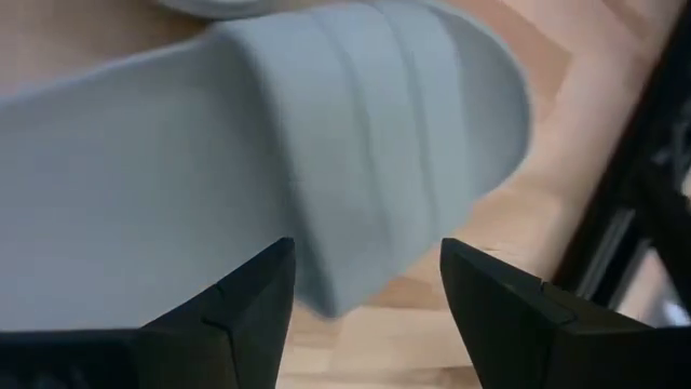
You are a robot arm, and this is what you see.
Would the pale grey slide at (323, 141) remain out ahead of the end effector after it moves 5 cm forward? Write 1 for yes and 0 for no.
0
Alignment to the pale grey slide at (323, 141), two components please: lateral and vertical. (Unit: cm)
left: 1.9 cm; up: 2.8 cm
